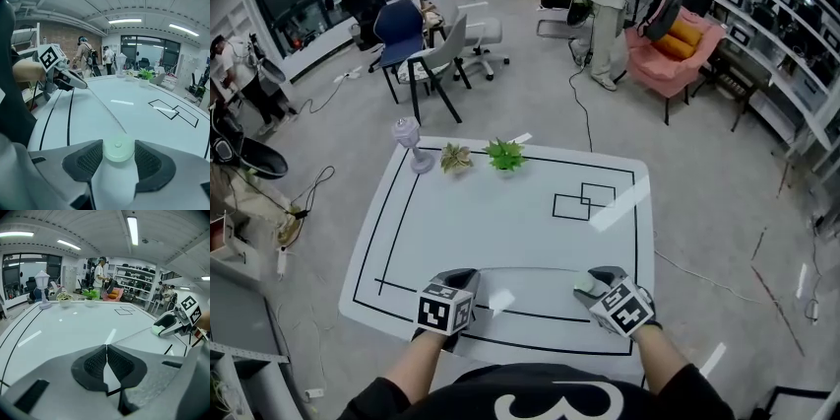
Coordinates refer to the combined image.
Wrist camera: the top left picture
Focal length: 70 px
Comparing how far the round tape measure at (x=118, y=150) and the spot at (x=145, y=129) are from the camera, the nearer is the round tape measure at (x=118, y=150).
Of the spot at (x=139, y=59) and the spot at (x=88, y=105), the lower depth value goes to the spot at (x=88, y=105).
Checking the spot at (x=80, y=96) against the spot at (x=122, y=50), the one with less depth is the spot at (x=80, y=96).
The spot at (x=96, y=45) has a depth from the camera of three hundred thirty-one centimetres.
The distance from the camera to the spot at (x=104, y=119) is eighteen centimetres.
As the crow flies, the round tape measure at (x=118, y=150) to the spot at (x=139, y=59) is four hundred eighty-eight centimetres.
